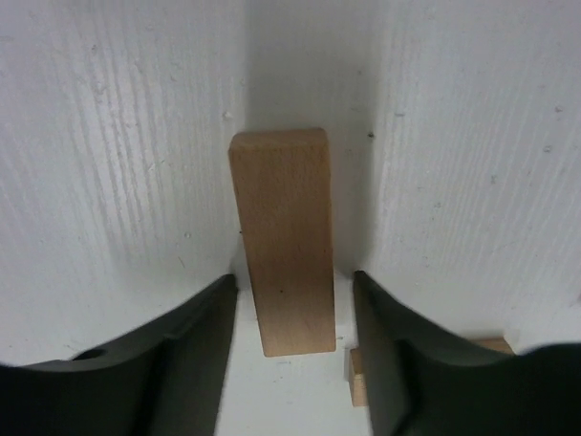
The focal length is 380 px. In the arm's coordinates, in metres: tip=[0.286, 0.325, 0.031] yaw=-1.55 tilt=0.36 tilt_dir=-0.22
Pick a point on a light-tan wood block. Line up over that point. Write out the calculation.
Light-tan wood block: at (281, 171)
Where the gripper would land: (294, 281)
Error right in the image ≈ -0.003 m
Error up in the image ≈ 0.050 m
Image right, in the arm's axes = (cos(yaw), sin(yaw)) = (cos(-1.55), sin(-1.55)) = (0.021, -1.000)
Image up, in the arm's axes = (-sin(yaw), cos(yaw)) = (1.000, 0.021)
Move = error right × image right + error up × image up = -0.003 × (0.021, -1.000) + 0.050 × (1.000, 0.021) = (0.050, 0.004) m
New position = tip + move = (0.286, 0.325) + (0.050, 0.004) = (0.336, 0.329) m
Distance to move = √(0.050² + 0.004²) = 0.050 m
Already lined up (within 0.02 m)? 0.050 ≥ 0.02, so no
